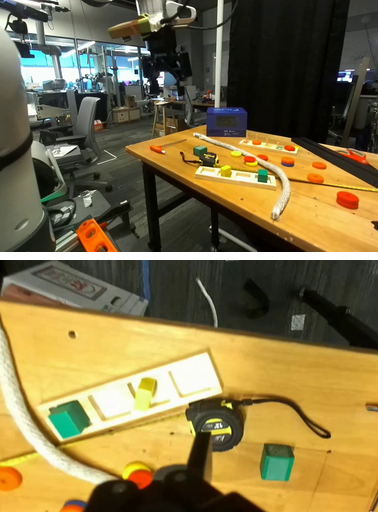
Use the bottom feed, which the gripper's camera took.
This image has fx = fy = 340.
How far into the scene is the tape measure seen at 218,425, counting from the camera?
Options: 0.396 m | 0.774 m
0.396 m
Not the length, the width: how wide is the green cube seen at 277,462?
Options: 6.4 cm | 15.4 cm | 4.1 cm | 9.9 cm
4.1 cm
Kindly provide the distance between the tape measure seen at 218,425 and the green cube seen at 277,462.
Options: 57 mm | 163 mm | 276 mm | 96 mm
96 mm
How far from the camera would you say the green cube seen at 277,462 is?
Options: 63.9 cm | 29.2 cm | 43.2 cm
43.2 cm
